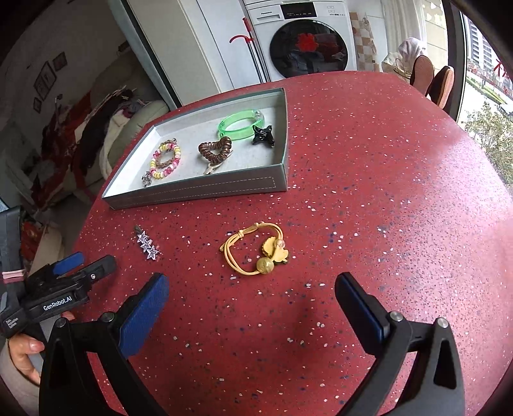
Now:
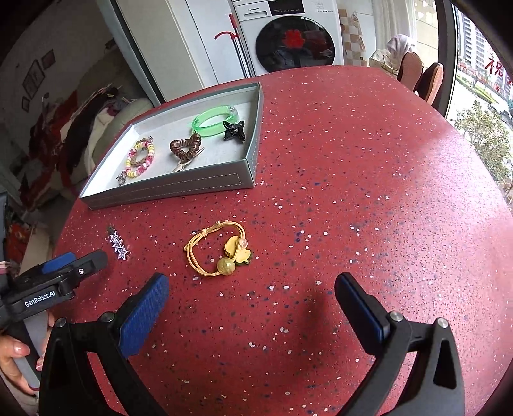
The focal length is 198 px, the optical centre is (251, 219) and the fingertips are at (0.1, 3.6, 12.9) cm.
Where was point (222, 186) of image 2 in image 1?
[256, 189]
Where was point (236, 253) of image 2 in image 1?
[274, 253]
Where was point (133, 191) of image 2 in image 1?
[161, 192]
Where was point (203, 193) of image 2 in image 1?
[236, 195]
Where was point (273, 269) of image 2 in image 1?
[309, 268]
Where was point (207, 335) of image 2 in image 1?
[246, 333]
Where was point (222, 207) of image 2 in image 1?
[257, 209]
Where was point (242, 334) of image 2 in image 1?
[281, 330]
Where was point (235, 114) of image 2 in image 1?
[262, 119]
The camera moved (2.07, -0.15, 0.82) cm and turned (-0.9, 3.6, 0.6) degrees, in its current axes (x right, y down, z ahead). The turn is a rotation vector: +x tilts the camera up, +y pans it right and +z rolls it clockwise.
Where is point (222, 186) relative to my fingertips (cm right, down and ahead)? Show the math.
Match in image 1: (256, 189)
Lens distortion: small
Corrected for the turn = (256, 189) rotated by (0.9, -3.6, -0.6) degrees = (243, 186)
Parallax in x = 243 - 222 = 21 px
Pixels from centre = 243 - 251 = -8 px
Depth = (focal length · move right - pixels from centre · move ahead) / parallax = (198 · 2.07 - (-8) · 0.82) / 21 = (409.86 - (-6.56)) / 21 = 416.42 / 21 = 19.8 cm
Right of the camera = (x - centre x) · depth / focal length = (222 - 251) · 19.8 / 198 = -2.9 cm
Down from the camera = (y - centre y) · depth / focal length = (186 - 219) · 19.8 / 198 = -3.3 cm
From the fingertips = (right, down, depth) - fingertips = (-2.9, -3.3, 19.8) - (0.1, 3.6, 12.9) = (-3.0, -6.9, 6.9) cm
Would closing now pinch that exact spot? no
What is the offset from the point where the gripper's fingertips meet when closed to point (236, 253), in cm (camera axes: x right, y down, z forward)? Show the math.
Match in image 1: (274, 253)
Lens distortion: small
Corrected for the turn = (274, 253) rotated by (0.9, -3.6, -0.6) degrees = (262, 249)
Parallax in x = 262 - 236 = 26 px
Pixels from centre = 262 - 251 = 11 px
Depth = (focal length · move right - pixels from centre · move ahead) / parallax = (198 · 2.07 - 11 · 0.82) / 26 = (409.86 - 9.02) / 26 = 400.84 / 26 = 15.4 cm
Right of the camera = (x - centre x) · depth / focal length = (236 - 251) · 15.4 / 198 = -1.2 cm
Down from the camera = (y - centre y) · depth / focal length = (253 - 219) · 15.4 / 198 = 2.6 cm
From the fingertips = (right, down, depth) - fingertips = (-1.2, 2.6, 15.4) - (0.1, 3.6, 12.9) = (-1.3, -1.0, 2.5) cm
Would closing now pinch that exact spot? no
